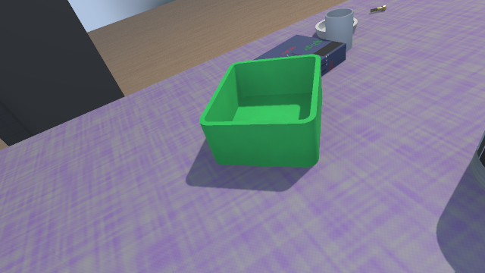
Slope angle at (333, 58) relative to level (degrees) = 90
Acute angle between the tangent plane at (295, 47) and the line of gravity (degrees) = 90
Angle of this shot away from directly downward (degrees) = 51
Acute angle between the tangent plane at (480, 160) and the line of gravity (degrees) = 1
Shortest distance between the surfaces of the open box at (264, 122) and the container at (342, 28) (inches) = 4
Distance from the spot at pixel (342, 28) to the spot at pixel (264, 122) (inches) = 8
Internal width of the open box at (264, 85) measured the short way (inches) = 3
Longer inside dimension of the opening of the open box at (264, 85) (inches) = 4
